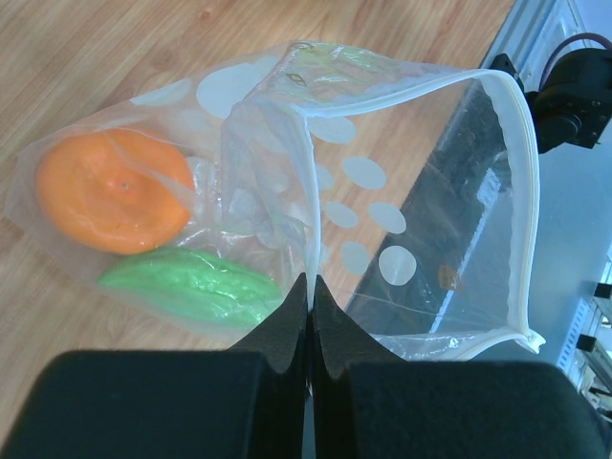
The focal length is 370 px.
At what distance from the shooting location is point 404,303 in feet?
1.37

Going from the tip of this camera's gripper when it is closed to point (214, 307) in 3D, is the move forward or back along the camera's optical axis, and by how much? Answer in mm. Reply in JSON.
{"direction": "forward", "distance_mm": 107}

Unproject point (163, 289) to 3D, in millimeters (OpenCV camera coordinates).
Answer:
(-95, 36, 238)

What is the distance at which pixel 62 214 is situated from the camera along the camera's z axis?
0.705 feet

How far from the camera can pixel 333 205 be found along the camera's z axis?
1.188 ft

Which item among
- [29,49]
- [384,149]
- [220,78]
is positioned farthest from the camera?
[384,149]

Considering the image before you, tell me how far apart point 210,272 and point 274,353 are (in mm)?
190

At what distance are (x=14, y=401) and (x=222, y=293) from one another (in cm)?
14.6

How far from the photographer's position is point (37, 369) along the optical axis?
0.24m

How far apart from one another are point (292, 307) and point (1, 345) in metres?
0.23

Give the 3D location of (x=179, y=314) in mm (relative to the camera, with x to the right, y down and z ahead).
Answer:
(-92, 57, 258)

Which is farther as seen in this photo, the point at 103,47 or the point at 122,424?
the point at 103,47

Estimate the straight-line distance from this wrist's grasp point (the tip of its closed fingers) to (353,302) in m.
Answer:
0.24

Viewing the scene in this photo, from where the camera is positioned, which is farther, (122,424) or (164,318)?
(164,318)

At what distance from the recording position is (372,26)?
36.9cm

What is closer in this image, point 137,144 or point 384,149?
point 137,144

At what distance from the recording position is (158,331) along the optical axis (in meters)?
0.28

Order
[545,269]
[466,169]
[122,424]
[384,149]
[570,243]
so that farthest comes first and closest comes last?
[570,243] → [545,269] → [466,169] → [384,149] → [122,424]

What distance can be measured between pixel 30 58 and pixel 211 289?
7.14 inches

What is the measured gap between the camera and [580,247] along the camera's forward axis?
2.158 ft

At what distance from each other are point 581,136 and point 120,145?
407mm

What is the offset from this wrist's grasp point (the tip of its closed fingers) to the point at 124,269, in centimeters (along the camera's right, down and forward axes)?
(-11.7, 0.3, 8.5)

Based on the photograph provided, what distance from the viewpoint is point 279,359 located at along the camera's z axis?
0.228 feet

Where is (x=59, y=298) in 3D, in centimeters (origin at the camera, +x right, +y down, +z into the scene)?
(-16.8, 4.4, 24.5)

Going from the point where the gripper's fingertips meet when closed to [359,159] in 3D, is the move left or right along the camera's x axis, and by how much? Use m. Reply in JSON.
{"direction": "right", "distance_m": 0.048}

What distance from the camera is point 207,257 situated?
0.845 feet

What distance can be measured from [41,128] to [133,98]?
0.197ft
